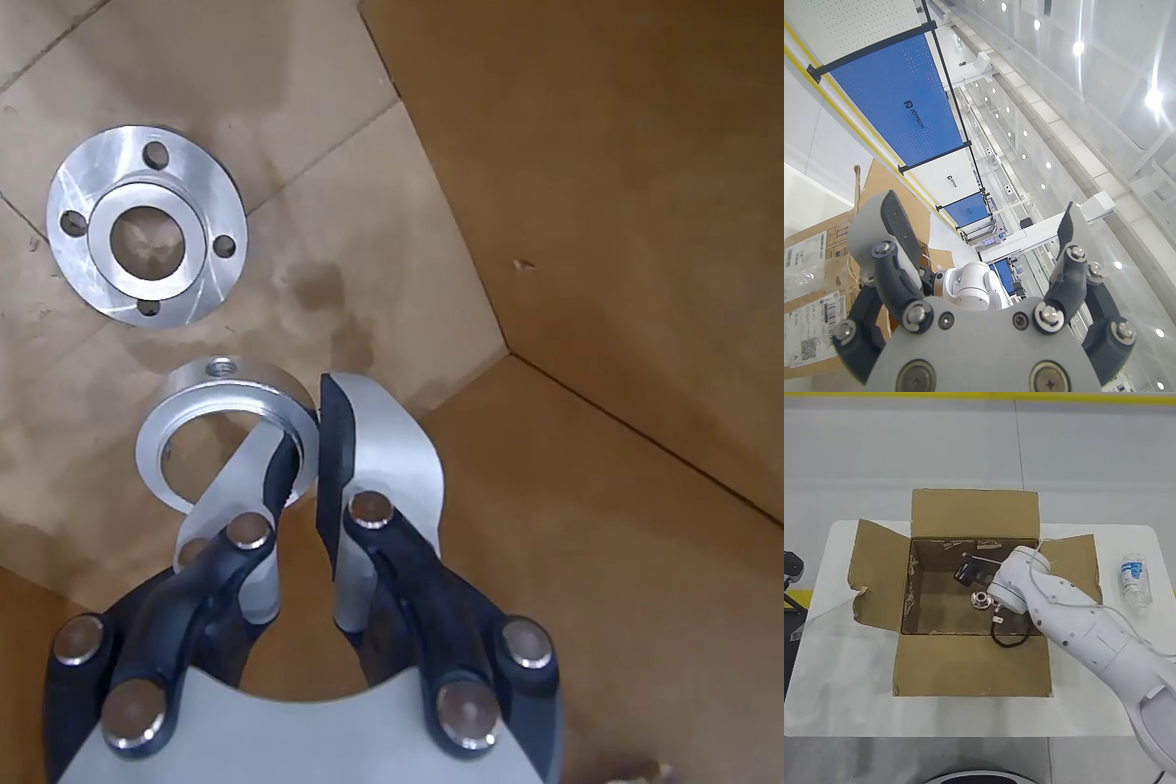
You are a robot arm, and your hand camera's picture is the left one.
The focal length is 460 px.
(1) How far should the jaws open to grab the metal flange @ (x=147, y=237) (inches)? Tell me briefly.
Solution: Maybe 2.1 inches.
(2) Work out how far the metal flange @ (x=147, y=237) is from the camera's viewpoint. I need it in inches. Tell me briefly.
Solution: Depth: 5.3 inches.
